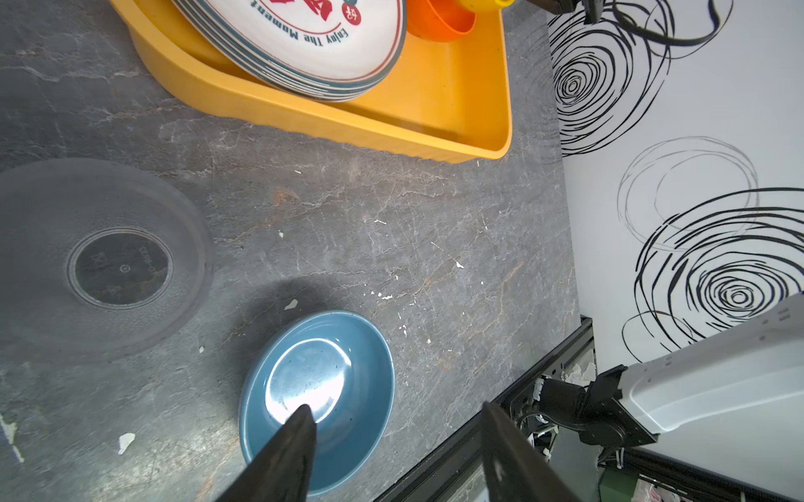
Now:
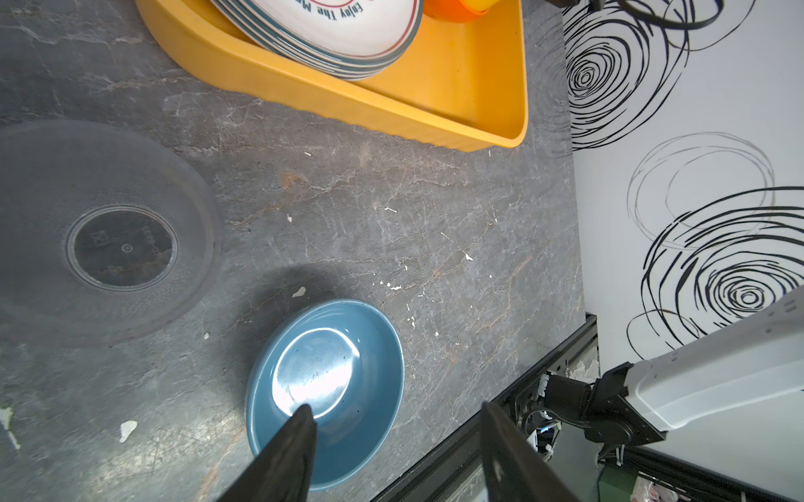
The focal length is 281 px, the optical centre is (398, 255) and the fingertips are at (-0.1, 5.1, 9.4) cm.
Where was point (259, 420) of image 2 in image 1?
[252, 430]
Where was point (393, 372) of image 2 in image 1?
[384, 380]
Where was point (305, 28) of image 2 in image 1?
[292, 57]
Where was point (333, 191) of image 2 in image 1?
[323, 206]
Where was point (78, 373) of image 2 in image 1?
[78, 388]
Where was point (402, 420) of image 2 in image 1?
[396, 427]
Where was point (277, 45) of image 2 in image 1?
[265, 74]
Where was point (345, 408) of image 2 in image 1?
[337, 417]
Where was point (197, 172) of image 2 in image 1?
[189, 198]
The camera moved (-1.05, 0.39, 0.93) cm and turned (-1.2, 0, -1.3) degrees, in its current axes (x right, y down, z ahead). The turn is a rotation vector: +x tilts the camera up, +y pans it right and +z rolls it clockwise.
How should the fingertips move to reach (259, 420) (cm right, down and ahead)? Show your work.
In image 1: (252, 430)
Lens distortion: small
Without the rotation = (252, 430) rotated by (1.2, 0, 1.3) degrees = (250, 419)
Shift in x = 250 - 259 = -9 px, too small to triangulate
Depth ≈ 16.7 cm
Right of the camera ≈ -8.3 cm
Down from the camera ≈ 9.2 cm
Offset = (right, down, depth) - fingertips = (-8.3, 9.2, 16.7) - (-0.1, 5.1, 9.4) = (-8.2, 4.1, 7.3) cm
Is that point where the fingertips would close? no
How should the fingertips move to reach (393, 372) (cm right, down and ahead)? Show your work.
In image 1: (384, 380)
Lens distortion: small
Without the rotation = (384, 380) rotated by (1.2, 0, 1.3) degrees = (381, 373)
Shift in x = 381 - 393 = -12 px
Pixels from centre = 381 - 398 = -17 px
Depth = (focal length × move right - pixels from centre × move ahead) / shift = (281 × (-1.05) - (-17) × 0.93) / (-12) = (-295.05 - (-15.81)) / (-12) = -279.24 / (-12) = 23.3 cm
Right of the camera ≈ -0.4 cm
Down from the camera ≈ 9.0 cm
Offset = (right, down, depth) - fingertips = (-0.4, 9.0, 23.3) - (-0.1, 5.1, 9.4) = (-0.3, 3.9, 13.9) cm
Is that point where the fingertips would close? no
